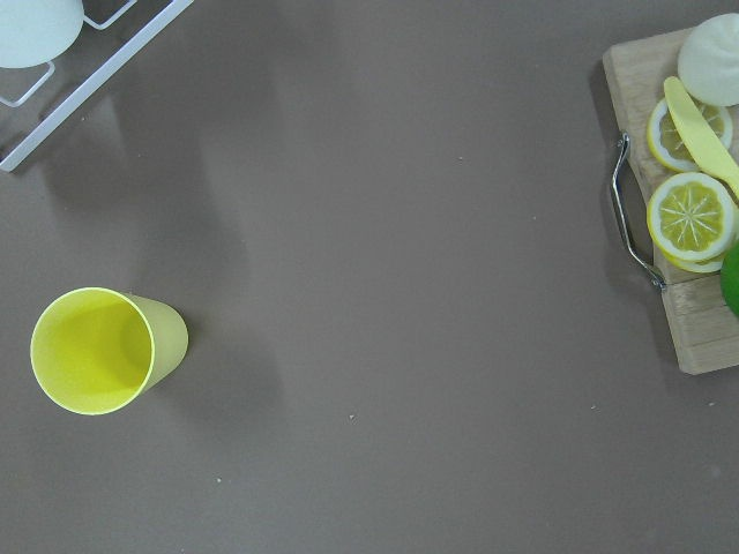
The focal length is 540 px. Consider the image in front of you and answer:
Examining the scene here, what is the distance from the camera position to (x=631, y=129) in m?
0.38

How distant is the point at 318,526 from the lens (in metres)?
0.39

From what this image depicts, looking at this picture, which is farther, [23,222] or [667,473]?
[23,222]

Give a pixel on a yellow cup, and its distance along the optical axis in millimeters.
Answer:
(98, 350), 375 millimeters

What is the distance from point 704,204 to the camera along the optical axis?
1.166ft

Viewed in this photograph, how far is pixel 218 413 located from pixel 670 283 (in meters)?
0.34

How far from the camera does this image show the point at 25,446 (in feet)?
1.32

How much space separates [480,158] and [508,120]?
0.04 m

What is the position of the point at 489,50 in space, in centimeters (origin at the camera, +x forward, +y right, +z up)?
(39.8, 8.8, 17.1)

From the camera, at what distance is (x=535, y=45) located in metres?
0.40

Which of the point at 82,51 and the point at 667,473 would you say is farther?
the point at 82,51

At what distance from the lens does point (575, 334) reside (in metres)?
0.39

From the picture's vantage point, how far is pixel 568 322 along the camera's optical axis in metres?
0.39

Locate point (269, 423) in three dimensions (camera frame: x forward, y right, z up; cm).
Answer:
(39.6, -7.4, -10.5)

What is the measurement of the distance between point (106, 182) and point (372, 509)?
1.030 ft

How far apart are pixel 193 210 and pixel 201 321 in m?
0.08

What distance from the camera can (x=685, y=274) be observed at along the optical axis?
1.211ft
